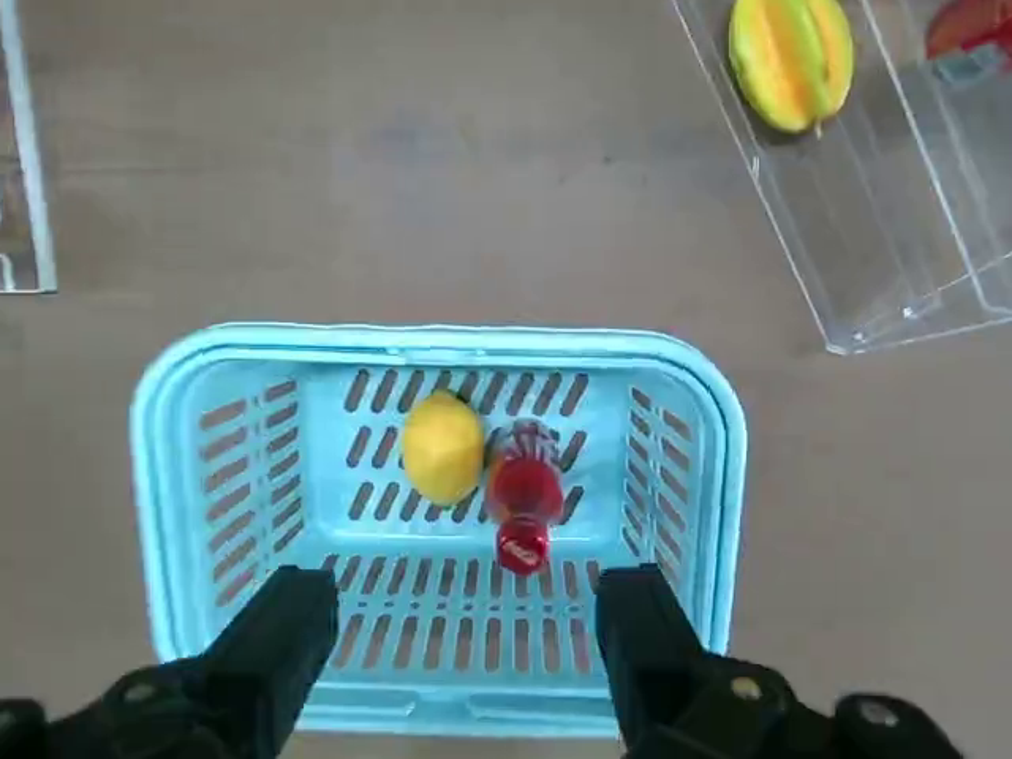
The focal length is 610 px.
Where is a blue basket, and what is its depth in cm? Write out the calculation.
Location: (429, 336)
Edges: (138, 527), (739, 533)
Size in the image = √((739 − 138)² + (533 − 527)²) = 601 px
True size ≈ 32.3 cm
Distance = focal length × true size ÷ size in the image = 610 × 32.3 ÷ 601 = 32.8 cm
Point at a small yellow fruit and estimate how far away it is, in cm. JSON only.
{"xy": [445, 448], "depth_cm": 44.5}
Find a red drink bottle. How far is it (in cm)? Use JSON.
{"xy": [522, 483], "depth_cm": 37.9}
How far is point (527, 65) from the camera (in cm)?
44.8
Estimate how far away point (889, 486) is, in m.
0.507
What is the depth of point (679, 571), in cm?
37.1
